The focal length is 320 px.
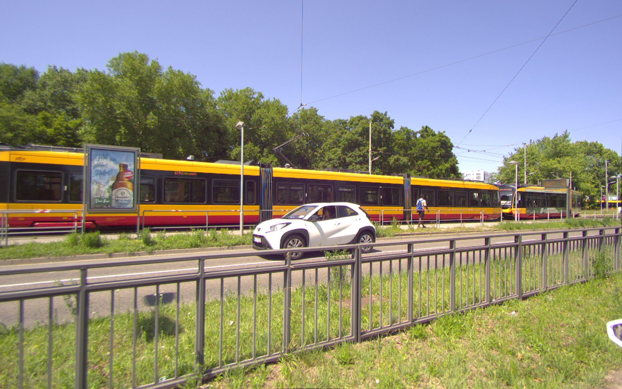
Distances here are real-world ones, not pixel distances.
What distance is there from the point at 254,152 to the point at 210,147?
7.52 metres

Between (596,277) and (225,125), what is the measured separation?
5677 cm

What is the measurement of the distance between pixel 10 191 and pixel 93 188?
20.7 ft

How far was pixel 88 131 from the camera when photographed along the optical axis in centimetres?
4284

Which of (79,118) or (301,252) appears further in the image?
(79,118)

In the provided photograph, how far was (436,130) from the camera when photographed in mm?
63106

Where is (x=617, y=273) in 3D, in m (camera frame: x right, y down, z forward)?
(5.53, 1.34, 5.80)

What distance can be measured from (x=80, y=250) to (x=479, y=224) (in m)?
19.2

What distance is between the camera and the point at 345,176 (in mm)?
20813

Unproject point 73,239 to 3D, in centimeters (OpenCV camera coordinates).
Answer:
(-668, 114, 887)

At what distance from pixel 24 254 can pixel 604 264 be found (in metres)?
12.7

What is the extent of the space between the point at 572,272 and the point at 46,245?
1193 cm

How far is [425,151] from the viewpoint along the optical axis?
54.2m

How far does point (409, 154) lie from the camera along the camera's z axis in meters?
60.7

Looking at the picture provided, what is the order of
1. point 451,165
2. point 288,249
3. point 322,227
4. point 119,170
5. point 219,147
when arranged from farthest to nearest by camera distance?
1. point 451,165
2. point 219,147
3. point 119,170
4. point 322,227
5. point 288,249

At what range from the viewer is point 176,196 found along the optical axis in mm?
15694

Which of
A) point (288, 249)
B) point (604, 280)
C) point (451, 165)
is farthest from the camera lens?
point (451, 165)

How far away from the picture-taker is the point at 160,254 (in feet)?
29.4

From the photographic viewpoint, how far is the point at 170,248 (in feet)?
31.3

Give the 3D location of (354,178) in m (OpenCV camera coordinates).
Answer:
(2.76, -1.19, 21.21)

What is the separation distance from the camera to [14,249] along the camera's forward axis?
8006 millimetres

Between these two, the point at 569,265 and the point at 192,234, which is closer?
the point at 569,265

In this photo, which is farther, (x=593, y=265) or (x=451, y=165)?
(x=451, y=165)
